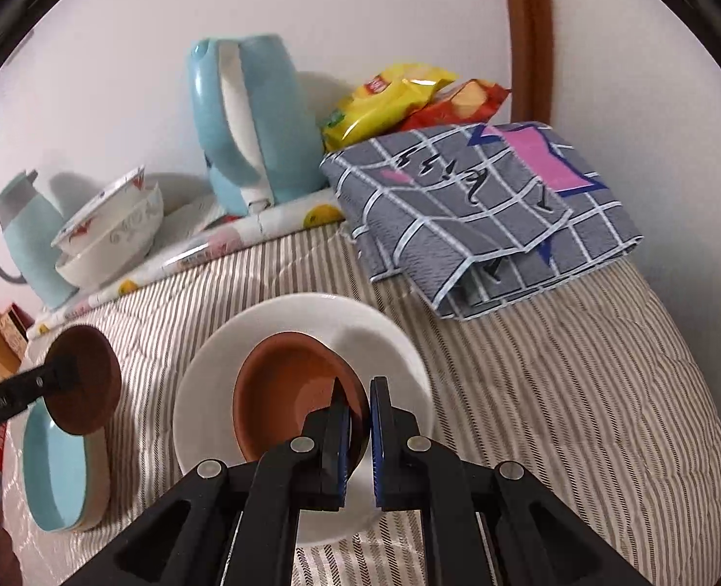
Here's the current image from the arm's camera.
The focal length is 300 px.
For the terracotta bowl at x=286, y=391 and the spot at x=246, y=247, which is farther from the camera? spot at x=246, y=247
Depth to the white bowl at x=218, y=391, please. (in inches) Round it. 6
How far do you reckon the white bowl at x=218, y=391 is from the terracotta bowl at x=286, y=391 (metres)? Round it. 0.04
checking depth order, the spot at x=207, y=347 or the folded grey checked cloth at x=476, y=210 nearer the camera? spot at x=207, y=347
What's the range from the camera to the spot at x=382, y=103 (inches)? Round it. 12
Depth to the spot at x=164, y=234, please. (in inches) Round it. 14
